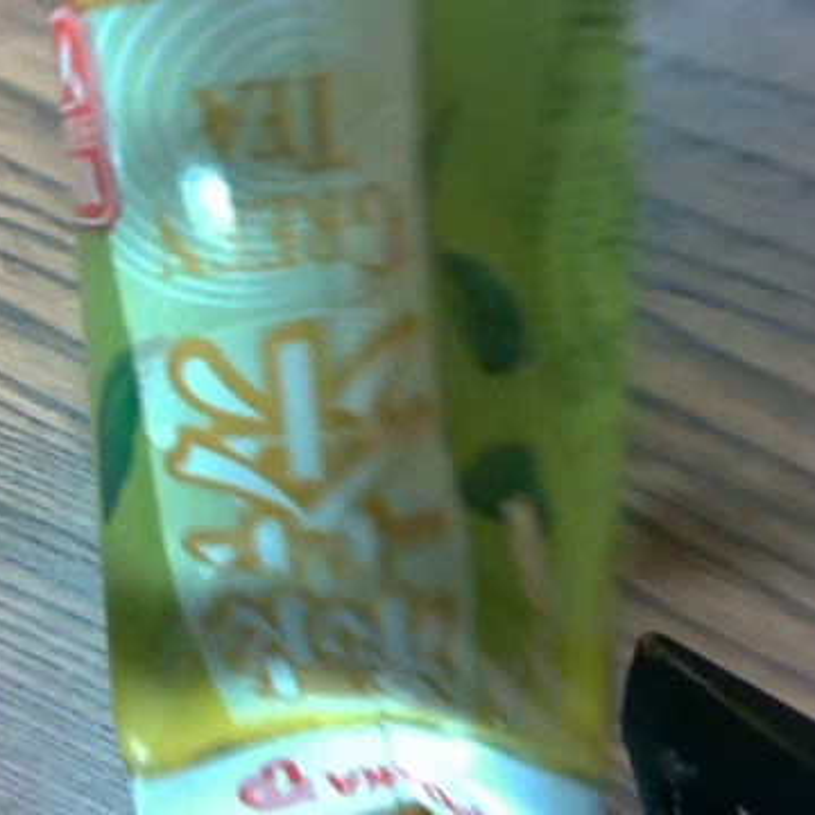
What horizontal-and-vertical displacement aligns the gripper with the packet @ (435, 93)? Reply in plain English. Just 0.6 inches to the right and 2.7 inches up.
